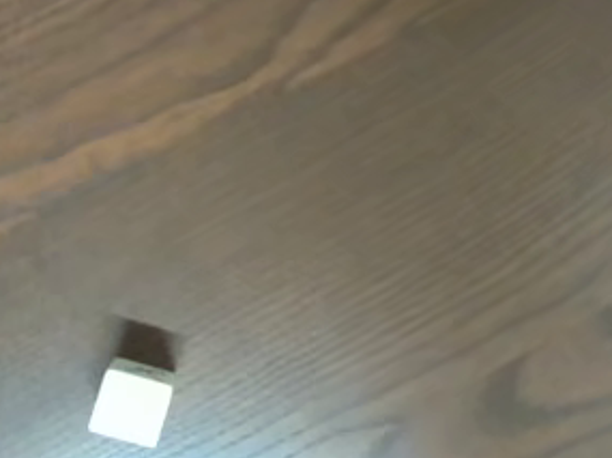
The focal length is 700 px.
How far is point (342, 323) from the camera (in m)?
0.36
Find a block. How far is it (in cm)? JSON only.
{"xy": [132, 396], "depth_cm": 31.4}
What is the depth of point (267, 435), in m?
0.35
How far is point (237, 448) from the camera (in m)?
0.35
